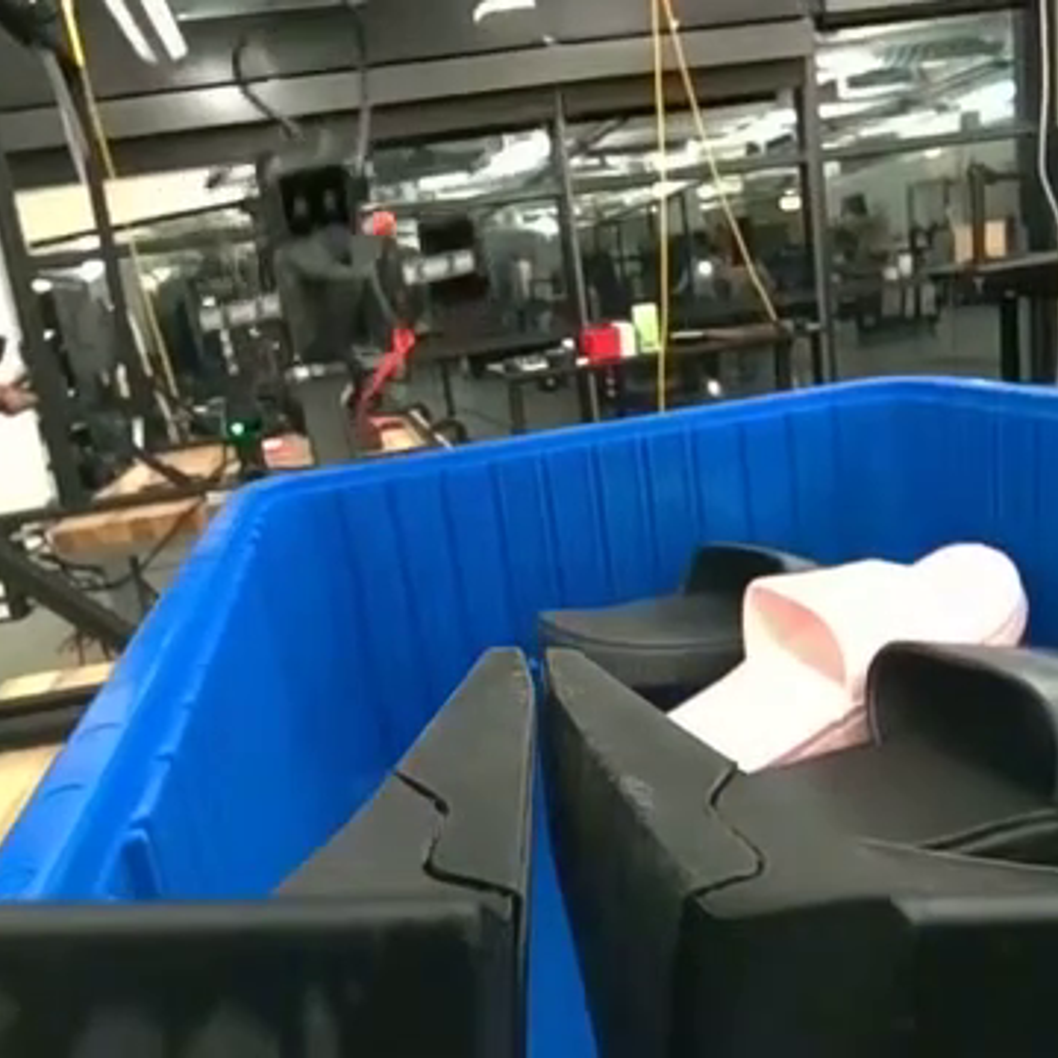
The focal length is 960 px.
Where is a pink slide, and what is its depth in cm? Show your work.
Position in the image: (853, 648)
Edge pixels: (703, 689), (1026, 601)
Span in pixels = sqrt((1026 - 703)**2 + (689 - 601)**2) = 335 px
Real span ~ 16.4 cm
Depth = focal length * real span / span in pixels = 960 * 16.4 / 335 = 47.0 cm
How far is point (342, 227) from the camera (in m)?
0.568
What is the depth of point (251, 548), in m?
0.460
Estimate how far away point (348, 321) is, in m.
0.528
